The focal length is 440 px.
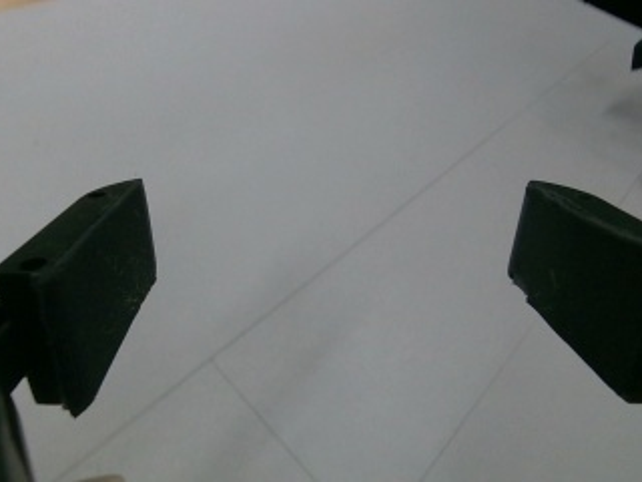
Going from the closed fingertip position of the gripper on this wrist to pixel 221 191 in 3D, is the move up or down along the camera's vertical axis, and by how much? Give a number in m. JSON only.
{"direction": "up", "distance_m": 0.023}

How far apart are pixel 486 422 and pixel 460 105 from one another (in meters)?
0.233

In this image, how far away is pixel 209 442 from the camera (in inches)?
6.51

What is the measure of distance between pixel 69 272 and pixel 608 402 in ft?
0.774

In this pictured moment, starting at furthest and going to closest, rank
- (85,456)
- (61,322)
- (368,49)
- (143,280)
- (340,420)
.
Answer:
(368,49)
(340,420)
(85,456)
(143,280)
(61,322)

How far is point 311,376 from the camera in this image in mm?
188

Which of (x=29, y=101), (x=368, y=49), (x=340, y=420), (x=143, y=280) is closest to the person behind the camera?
(x=143, y=280)

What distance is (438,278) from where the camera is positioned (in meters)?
0.232

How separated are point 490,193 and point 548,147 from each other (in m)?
0.081

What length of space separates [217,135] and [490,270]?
17.8 centimetres

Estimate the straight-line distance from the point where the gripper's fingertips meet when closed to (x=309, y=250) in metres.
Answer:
0.121

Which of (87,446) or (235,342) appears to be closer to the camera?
(87,446)

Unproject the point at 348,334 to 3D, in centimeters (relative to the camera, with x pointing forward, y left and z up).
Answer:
(20.3, -1.2, -4.3)

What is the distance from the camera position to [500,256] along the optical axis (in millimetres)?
251

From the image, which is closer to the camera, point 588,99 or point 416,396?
point 416,396

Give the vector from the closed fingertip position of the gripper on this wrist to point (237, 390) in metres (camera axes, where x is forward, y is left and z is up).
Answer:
(0.071, 0.035, -0.067)

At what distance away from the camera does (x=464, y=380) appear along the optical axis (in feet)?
0.658

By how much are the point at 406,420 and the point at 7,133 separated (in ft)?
0.852

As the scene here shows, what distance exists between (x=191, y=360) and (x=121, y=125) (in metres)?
0.156

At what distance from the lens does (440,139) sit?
30.3 cm

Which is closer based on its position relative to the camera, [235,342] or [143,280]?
[143,280]

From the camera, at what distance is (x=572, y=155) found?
32.2 centimetres

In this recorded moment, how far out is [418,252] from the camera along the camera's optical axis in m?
0.241

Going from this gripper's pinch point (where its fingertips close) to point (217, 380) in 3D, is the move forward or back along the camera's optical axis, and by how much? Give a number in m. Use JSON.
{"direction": "forward", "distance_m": 0.072}

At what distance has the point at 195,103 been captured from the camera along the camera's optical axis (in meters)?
0.281

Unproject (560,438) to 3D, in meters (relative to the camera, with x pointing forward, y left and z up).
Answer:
(0.193, -0.105, -0.087)

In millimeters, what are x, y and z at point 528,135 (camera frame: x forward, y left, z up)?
(327, -153, 78)
